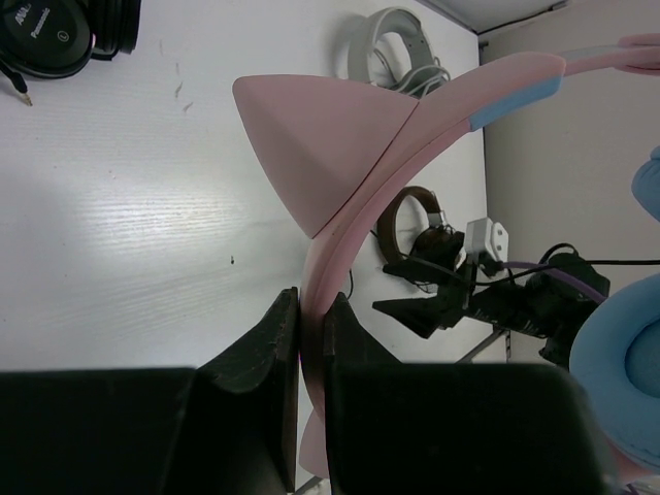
Depth to the loose jack plug at pixel (21, 89), please. Report lengths in metres. Tell me briefly.
=> 0.287 meters from the camera.
Find the distance between the loose jack plug at pixel (21, 89) and pixel (238, 93). Report lengths in metres. Tell me briefly.
=> Best guess: 0.273 meters.
Tell me the distance between the camera and pixel (306, 473). Report lengths in metres. Tell me briefly.
=> Depth: 0.526 meters.
How far away from the viewer does pixel (360, 284) sit in metres? Answer in a sentence.
=> The depth is 0.601 meters.
Estimate how far pixel (19, 51) lies from pixel (18, 145) in the physical scene. Report lengths in metres. Answer in a sentence.
=> That's roughly 0.067 meters.
